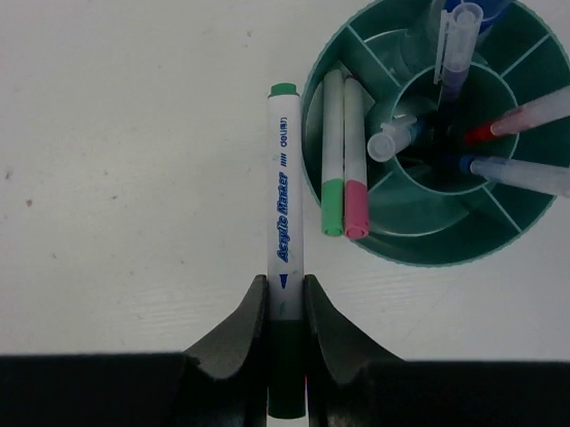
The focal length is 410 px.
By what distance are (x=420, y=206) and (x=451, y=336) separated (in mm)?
121

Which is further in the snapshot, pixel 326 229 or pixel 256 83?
pixel 256 83

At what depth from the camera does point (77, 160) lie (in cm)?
32.1

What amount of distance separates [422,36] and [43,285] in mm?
338

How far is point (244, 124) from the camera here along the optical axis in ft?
1.02

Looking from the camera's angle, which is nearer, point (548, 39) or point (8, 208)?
point (548, 39)

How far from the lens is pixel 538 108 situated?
0.548 feet

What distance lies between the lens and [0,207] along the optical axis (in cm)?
33.0

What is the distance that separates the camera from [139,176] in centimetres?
32.1

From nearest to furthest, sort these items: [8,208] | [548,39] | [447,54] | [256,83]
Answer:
[447,54]
[548,39]
[256,83]
[8,208]

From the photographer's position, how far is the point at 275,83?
306 mm

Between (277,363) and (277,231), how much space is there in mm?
42

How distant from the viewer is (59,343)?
0.35 meters

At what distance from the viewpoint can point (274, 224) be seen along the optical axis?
0.14m

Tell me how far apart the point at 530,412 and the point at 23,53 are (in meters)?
0.38

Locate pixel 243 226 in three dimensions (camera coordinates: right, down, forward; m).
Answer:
(-0.033, 0.010, 0.323)

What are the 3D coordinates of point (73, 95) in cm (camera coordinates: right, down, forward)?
(-16.2, -9.1, 31.4)

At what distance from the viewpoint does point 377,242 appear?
25.9 cm

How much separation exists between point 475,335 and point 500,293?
41mm

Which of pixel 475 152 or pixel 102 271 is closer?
pixel 475 152

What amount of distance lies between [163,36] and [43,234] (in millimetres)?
185

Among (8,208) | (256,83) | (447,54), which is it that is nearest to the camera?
(447,54)

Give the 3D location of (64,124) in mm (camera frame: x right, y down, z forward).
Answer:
(-171, -69, 318)
